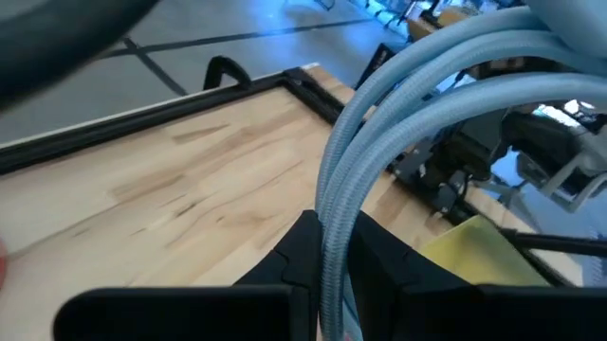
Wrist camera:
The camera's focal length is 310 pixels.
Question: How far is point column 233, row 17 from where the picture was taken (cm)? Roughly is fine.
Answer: It's 303 cm away.

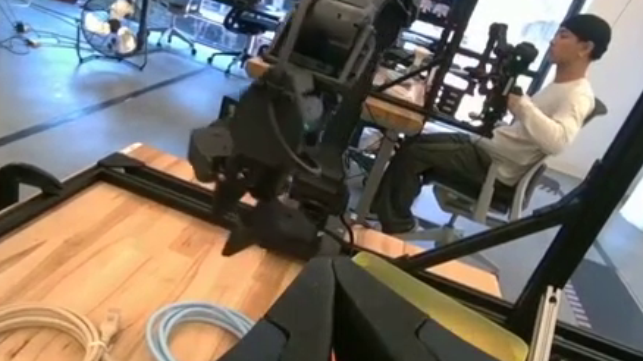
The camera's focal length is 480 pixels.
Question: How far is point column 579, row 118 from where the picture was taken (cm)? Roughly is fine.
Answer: It's 221 cm away.

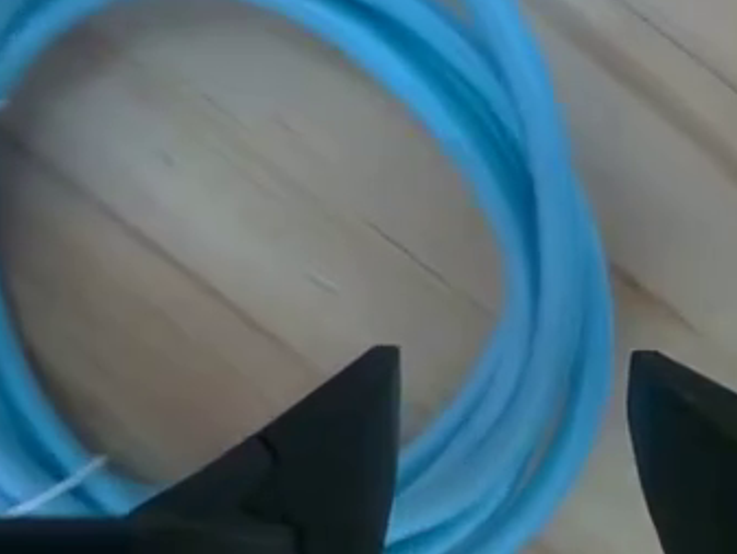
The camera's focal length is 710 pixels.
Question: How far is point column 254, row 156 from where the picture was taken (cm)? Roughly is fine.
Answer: It's 13 cm away.

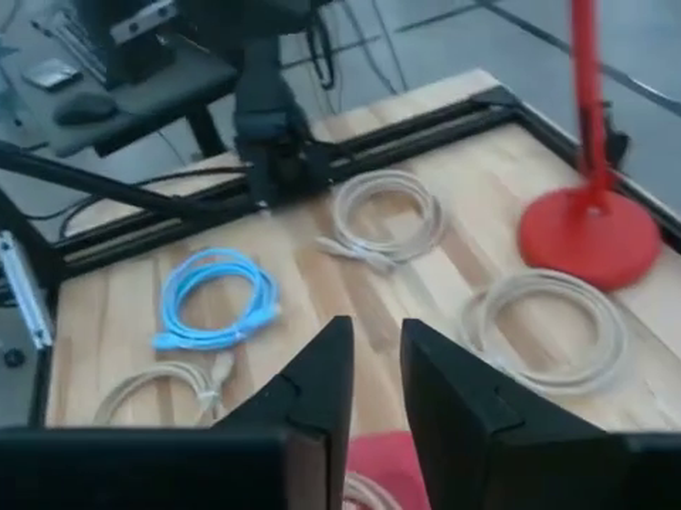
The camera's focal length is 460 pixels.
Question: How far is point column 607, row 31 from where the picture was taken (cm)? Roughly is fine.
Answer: It's 257 cm away.

